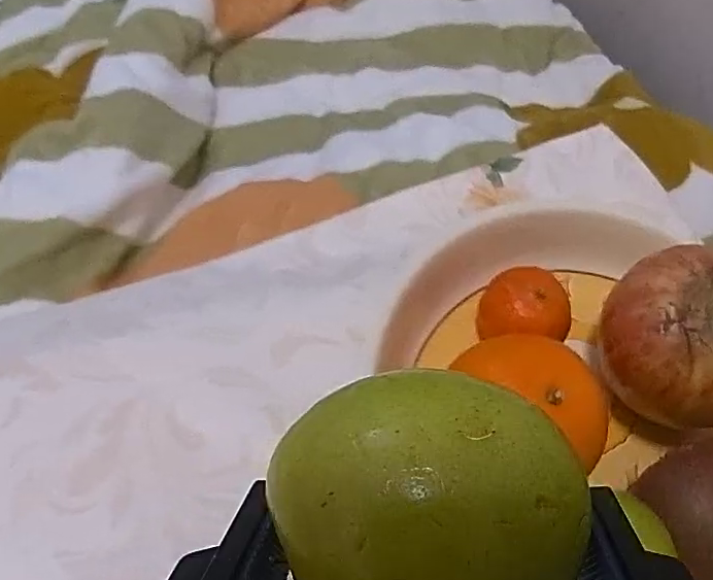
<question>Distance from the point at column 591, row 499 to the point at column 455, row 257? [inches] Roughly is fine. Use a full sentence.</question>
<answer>The direct distance between the point at column 455, row 257 and the point at column 591, row 499 works out to 6 in.</answer>
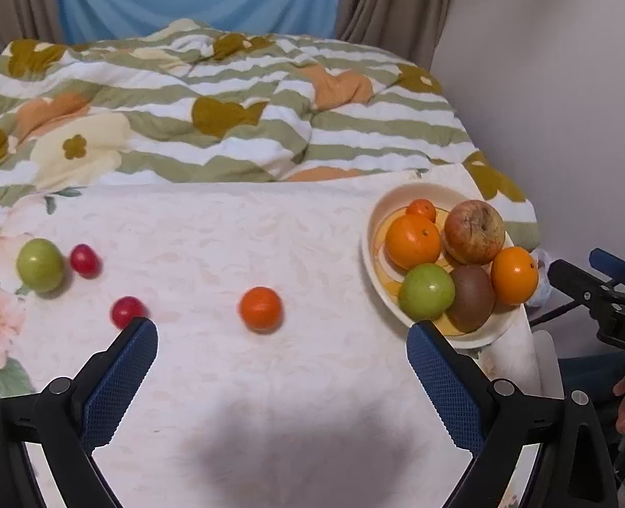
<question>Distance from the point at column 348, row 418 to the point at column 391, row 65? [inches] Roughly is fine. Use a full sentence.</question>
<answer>The direct distance between the point at column 391, row 65 and the point at column 348, row 418 works out to 43 in.</answer>
